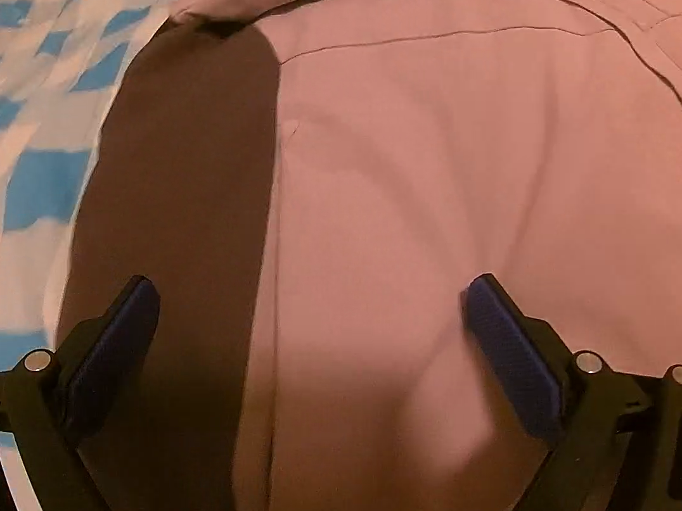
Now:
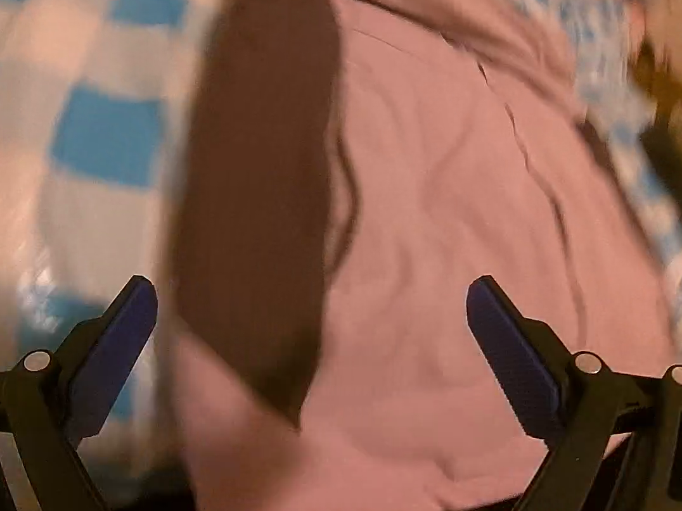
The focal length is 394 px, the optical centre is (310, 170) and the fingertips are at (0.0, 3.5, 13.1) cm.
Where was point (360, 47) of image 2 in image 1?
[305, 83]
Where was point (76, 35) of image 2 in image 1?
out of view
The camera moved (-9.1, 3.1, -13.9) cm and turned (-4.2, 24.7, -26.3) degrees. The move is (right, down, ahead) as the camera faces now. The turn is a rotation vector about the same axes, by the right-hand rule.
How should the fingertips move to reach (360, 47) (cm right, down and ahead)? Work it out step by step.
Match in image 1: (305, 83)
Lens distortion: small
With the camera's turn undone = (305, 83) rotated by (4.2, -24.7, 26.3) degrees = (180, 11)
Disparity in x = 180 - 360 = -180 px
Pixels from centre = 180 - 310 = -130 px
Depth = (focal length × move right - pixels from centre × move ahead) / disparity = (394 × (-9.1) - (-130) × (-13.9)) / (-180) = (-3585.4 - 1807) / (-180) = -5392.4 / (-180) = 30.0 cm
Right of the camera ≈ 4.0 cm
Down from the camera ≈ -9.7 cm
Offset = (right, down, depth) - fingertips = (4.0, -9.7, 30.0) - (0.0, 3.5, 13.1) = (4.0, -13.2, 16.9) cm
Would closing now pinch that exact spot? no
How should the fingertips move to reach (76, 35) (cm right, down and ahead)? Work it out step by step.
Match in image 1: out of view, so can't triangulate
Estimated depth ≈ 20.4 cm
Right of the camera ≈ -14.6 cm
Down from the camera ≈ -8.4 cm
Offset = (right, down, depth) - fingertips = (-14.6, -8.4, 20.4) - (0.0, 3.5, 13.1) = (-14.6, -11.9, 7.3) cm
Would closing now pinch that exact spot? no
